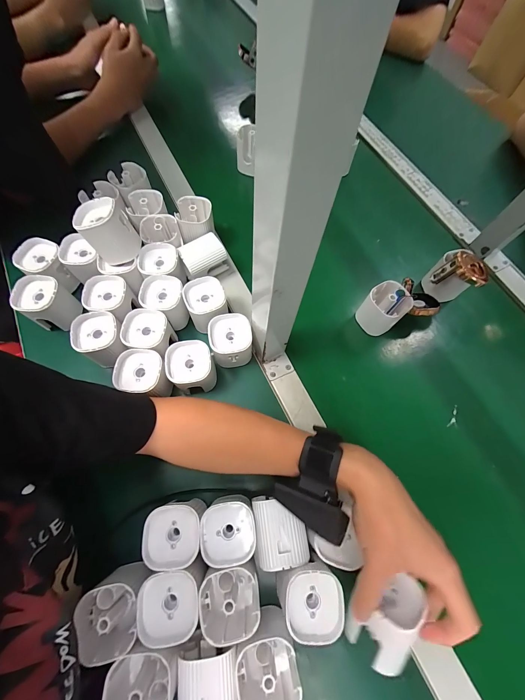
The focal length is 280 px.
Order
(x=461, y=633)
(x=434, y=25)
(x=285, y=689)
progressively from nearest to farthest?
(x=461, y=633)
(x=285, y=689)
(x=434, y=25)

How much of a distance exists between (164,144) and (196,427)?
2.128 feet

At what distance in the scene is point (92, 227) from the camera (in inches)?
13.55

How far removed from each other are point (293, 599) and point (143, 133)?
0.855 m

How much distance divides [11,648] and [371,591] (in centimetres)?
26.6

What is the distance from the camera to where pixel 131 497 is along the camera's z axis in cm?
30.8

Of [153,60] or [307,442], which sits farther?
[153,60]

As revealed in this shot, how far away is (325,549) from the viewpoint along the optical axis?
0.925 ft

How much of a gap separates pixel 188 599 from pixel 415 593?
21.1cm

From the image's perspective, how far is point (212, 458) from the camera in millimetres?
294

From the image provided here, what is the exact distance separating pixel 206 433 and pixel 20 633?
184 millimetres

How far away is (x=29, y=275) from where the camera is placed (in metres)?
0.380

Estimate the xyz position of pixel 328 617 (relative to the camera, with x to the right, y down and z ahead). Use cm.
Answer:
(6.2, 25.1, 26.3)

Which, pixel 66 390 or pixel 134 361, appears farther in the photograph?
pixel 134 361

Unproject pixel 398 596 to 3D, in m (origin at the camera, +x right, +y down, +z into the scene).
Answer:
(0.125, 0.227, 0.257)

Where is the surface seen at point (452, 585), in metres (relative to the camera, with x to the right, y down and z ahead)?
(0.148, 0.183, 0.217)

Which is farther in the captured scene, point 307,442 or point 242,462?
point 242,462

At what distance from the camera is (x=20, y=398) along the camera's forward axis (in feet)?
0.703

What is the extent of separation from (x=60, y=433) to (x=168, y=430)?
0.304 feet

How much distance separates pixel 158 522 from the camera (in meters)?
0.282

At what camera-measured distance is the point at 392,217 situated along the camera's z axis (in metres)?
0.494

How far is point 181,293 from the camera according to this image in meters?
0.375

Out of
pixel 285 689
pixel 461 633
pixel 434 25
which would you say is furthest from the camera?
pixel 434 25
